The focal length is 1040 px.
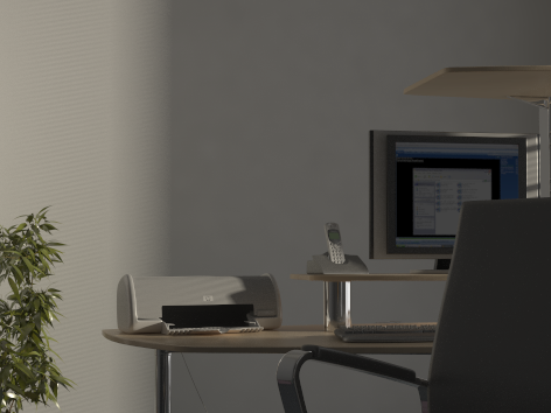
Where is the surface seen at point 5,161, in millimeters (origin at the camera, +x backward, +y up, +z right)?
(-4358, 181, -1091)

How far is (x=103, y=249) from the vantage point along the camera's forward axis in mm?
4408

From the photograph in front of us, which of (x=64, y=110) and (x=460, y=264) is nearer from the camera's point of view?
(x=460, y=264)

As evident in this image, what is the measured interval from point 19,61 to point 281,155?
3.77ft

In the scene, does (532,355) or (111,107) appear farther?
(111,107)

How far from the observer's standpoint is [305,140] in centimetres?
459

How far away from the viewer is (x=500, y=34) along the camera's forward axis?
4789mm

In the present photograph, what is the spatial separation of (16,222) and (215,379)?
1.05m

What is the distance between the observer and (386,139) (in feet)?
9.81

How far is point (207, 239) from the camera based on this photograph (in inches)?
177

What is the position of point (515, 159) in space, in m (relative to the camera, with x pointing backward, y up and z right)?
(-3.02, 0.14, 0.71)

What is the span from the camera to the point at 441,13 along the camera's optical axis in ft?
15.6

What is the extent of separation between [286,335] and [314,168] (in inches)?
75.9

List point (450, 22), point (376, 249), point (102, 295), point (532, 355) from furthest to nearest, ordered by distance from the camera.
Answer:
point (450, 22)
point (102, 295)
point (376, 249)
point (532, 355)

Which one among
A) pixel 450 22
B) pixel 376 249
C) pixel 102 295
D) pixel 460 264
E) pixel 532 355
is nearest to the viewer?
pixel 532 355

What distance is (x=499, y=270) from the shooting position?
189 centimetres

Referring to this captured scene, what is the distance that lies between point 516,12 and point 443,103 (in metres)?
0.58

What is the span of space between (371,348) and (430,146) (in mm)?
848

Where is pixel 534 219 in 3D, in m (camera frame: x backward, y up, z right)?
(-1.88, -0.02, 0.48)

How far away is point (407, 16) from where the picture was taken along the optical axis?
15.4 feet

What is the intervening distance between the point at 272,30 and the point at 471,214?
2747 millimetres

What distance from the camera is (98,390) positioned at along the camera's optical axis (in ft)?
14.4

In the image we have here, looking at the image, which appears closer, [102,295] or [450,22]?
[102,295]
